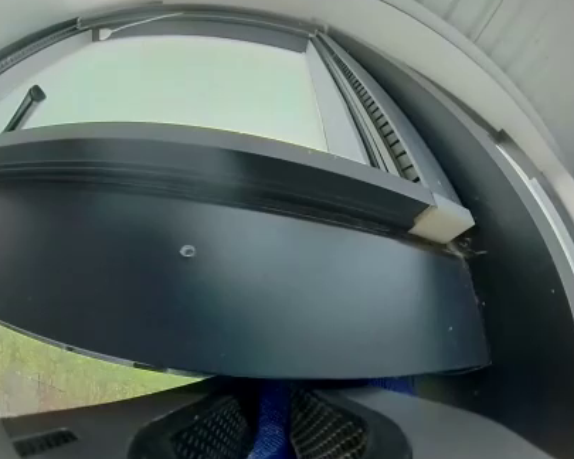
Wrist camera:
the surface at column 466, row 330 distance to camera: 80 millimetres.
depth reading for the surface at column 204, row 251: 71 millimetres.
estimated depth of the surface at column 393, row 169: 137 millimetres.
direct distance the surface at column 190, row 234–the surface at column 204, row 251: 9 millimetres.
